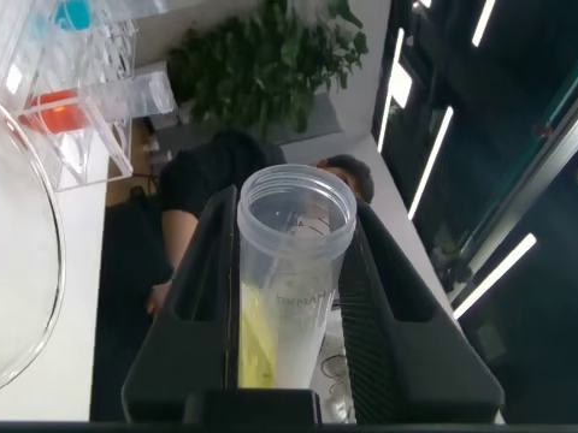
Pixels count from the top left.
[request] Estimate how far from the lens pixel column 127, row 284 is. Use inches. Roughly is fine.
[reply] Close to 28 in.
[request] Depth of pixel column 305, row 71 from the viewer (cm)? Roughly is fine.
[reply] About 299 cm.
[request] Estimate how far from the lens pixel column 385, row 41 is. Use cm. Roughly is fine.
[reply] That's 380 cm.
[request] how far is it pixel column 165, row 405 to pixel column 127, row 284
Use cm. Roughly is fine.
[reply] My estimate is 70 cm.
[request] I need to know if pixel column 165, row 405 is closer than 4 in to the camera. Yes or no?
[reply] yes
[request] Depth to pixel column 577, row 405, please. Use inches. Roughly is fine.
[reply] The depth is 138 in.
